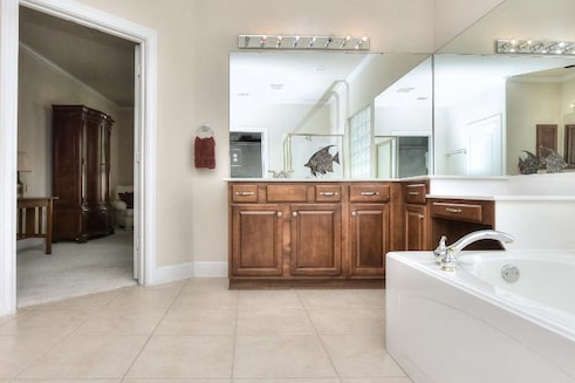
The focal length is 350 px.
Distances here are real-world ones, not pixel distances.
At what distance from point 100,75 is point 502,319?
6413mm

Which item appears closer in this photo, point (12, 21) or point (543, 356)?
point (543, 356)

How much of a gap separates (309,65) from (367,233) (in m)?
1.69

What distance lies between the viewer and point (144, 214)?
2.92 metres

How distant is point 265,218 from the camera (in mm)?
2932

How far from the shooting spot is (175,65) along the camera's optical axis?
314cm

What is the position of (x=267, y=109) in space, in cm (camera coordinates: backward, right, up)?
(-338, -20, 79)

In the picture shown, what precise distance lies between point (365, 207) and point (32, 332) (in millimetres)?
2492

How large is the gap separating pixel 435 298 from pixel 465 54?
2381 mm

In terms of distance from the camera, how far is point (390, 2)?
3.52 metres

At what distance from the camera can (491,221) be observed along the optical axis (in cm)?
196

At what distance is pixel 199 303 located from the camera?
2481mm

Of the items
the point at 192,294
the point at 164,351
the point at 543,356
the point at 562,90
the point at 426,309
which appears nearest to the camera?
the point at 543,356

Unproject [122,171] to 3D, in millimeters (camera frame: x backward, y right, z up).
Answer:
(-7967, -3906, 470)

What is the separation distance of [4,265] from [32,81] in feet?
12.5

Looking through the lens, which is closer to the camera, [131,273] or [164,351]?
[164,351]

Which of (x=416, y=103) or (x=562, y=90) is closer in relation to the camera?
(x=562, y=90)

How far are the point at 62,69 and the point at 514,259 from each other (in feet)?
20.9

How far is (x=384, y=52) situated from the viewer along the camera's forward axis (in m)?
3.52

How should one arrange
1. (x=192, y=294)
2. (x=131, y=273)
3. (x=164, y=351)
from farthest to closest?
(x=131, y=273)
(x=192, y=294)
(x=164, y=351)

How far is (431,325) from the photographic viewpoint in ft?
4.59

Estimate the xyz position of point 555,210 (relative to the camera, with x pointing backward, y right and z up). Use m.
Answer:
(-1.97, 1.39, -0.10)

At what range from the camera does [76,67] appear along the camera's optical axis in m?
5.27
